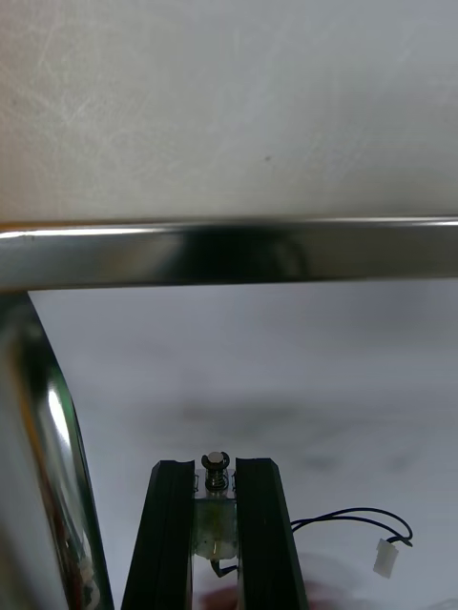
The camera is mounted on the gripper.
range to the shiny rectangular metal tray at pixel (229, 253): 6.8 centimeters
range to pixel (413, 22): 8.0 centimeters
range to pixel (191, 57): 8.1 centimeters
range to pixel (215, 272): 6.9 centimeters
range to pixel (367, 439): 12.0 centimeters
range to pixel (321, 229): 6.7 centimeters
